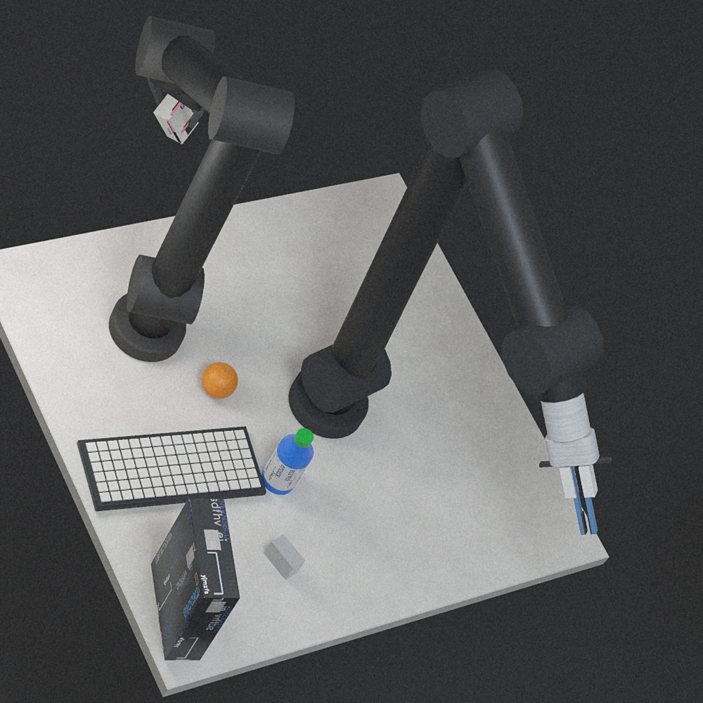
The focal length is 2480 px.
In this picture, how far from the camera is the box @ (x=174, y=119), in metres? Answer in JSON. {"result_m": 4.35}
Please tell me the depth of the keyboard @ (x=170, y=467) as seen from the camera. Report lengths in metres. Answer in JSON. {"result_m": 4.11}
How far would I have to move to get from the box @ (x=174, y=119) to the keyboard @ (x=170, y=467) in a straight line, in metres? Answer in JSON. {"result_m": 0.65}
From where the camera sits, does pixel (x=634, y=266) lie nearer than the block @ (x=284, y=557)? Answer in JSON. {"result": false}
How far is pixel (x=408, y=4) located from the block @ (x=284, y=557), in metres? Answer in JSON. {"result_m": 2.45}
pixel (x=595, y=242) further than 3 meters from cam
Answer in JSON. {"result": true}
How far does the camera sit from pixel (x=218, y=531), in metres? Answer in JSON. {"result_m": 3.83}
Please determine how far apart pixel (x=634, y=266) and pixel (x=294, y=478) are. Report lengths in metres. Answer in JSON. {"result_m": 2.01}
